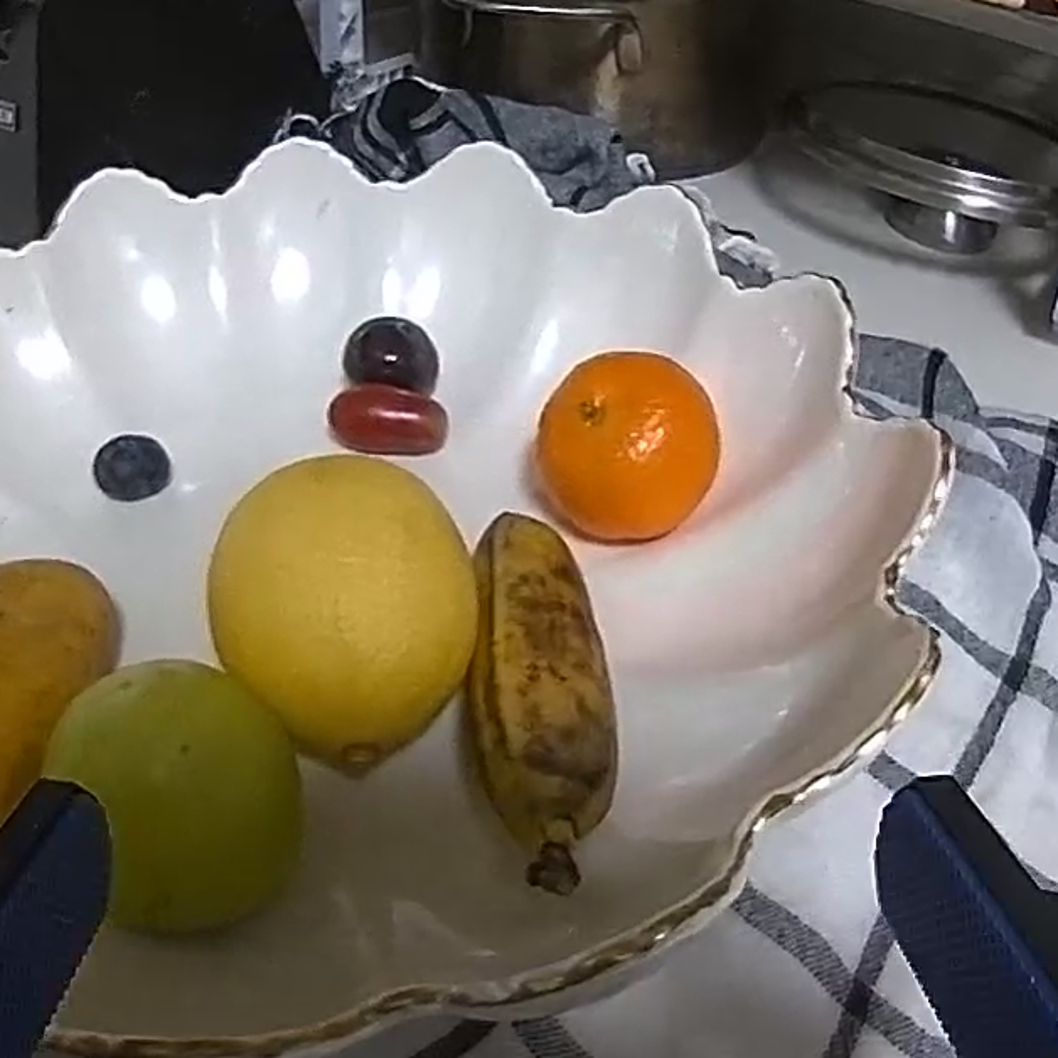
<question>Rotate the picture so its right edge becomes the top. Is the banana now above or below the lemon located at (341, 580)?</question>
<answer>above</answer>
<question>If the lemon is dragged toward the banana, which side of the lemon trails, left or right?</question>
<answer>left</answer>
